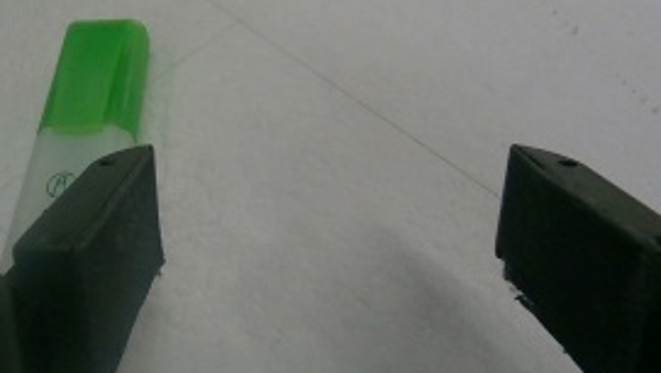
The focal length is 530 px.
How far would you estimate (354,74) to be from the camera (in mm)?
161

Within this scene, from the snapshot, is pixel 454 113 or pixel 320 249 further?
pixel 454 113

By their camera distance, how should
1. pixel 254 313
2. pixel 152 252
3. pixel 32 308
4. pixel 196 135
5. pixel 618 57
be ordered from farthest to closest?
pixel 618 57
pixel 196 135
pixel 254 313
pixel 152 252
pixel 32 308

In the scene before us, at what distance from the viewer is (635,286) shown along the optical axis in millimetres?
71

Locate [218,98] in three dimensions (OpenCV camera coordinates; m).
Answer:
(-0.033, -0.026, 0.153)

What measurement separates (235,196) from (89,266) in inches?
2.85

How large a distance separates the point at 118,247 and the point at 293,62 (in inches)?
3.95

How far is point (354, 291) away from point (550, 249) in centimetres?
5.2

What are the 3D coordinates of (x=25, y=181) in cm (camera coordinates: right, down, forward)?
(-7.4, -0.1, 12.2)

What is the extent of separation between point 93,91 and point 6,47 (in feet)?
0.167

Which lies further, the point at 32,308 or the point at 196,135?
the point at 196,135

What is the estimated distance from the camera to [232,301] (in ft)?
0.407

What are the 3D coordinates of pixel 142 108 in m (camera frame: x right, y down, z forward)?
(-0.055, -0.023, 0.149)

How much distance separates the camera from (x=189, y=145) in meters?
0.144

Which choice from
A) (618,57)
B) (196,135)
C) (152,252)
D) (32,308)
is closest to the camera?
(32,308)

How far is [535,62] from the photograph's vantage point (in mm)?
169

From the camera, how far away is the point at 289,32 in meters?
0.168

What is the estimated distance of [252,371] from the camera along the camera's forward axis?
11.7 centimetres

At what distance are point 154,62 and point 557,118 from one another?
12.1 centimetres

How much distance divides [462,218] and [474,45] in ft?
0.206

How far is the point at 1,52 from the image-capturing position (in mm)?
156

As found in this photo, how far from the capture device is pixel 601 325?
0.078m

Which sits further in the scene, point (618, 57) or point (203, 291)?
point (618, 57)
